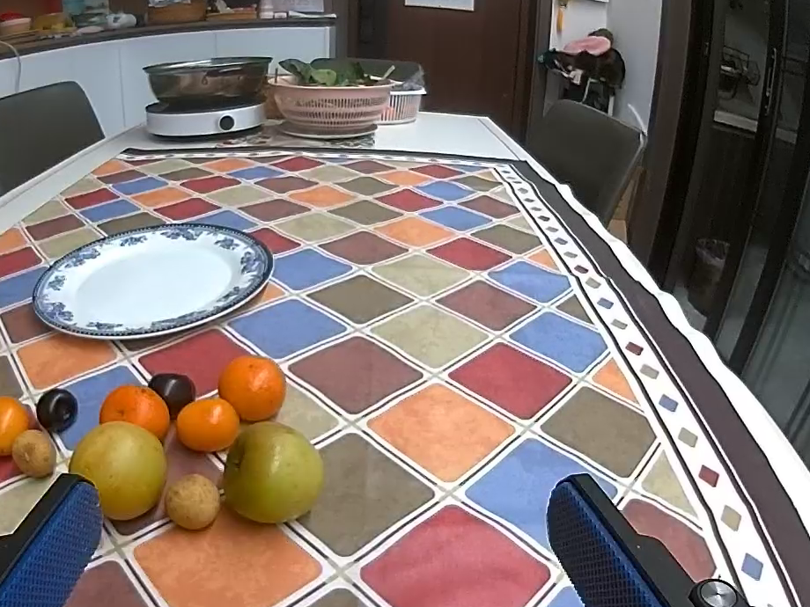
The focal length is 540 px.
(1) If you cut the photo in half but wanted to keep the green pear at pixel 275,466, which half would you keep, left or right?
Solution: left
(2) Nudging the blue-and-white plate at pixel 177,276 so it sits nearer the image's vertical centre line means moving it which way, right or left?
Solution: right
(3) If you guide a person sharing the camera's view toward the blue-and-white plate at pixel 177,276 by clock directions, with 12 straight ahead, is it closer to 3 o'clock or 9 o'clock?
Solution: 9 o'clock
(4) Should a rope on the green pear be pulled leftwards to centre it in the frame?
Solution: no
